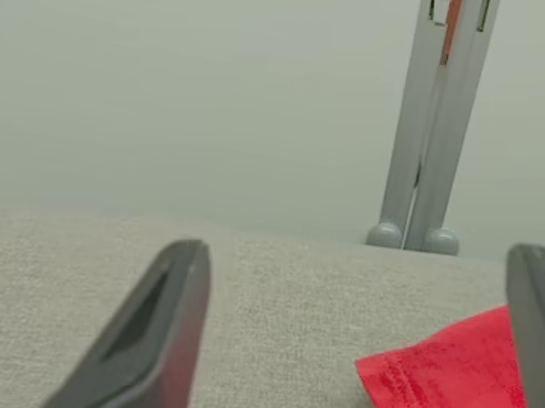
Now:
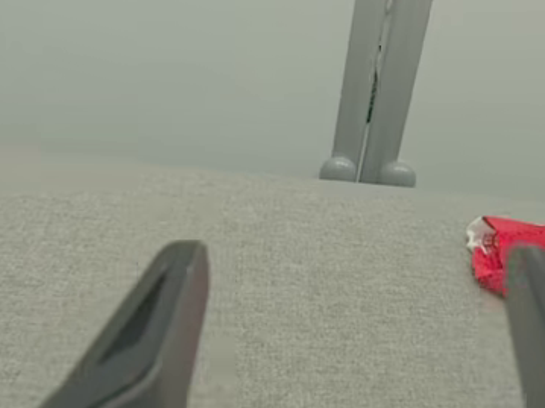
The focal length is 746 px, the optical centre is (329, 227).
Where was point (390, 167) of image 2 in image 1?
[435, 234]
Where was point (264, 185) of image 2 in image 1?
[323, 251]
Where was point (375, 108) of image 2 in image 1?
[422, 178]
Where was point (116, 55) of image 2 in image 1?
[181, 123]
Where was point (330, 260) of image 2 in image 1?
[385, 323]
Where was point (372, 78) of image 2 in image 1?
[420, 149]
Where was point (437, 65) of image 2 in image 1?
[483, 139]
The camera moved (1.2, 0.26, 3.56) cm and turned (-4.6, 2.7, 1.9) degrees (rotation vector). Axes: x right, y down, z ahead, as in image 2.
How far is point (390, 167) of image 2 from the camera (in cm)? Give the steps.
In image 1: (435, 234)
Lens distortion: small
Without the rotation = (435, 234) rotated by (4.6, -2.7, -1.9) degrees = (399, 171)
Shift in x = 399 − 390 = 9 px, too small to triangulate
Estimated depth ≈ 83.1 cm
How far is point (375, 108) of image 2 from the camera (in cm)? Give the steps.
In image 1: (422, 178)
Lens distortion: small
Without the rotation = (422, 178) rotated by (4.6, -2.7, -1.9) degrees = (384, 115)
Shift in x = 384 − 375 = 9 px, too small to triangulate
Estimated depth ≈ 79.7 cm
